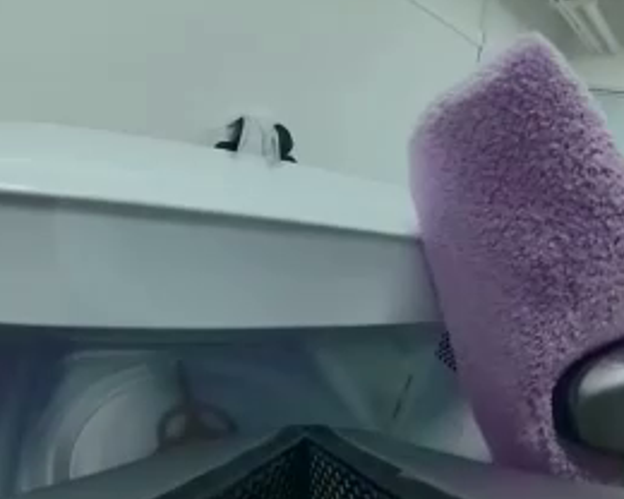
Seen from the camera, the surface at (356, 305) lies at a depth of eleven centimetres.
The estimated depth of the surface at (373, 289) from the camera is eleven centimetres.
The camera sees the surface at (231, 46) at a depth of one hundred fifty-nine centimetres.
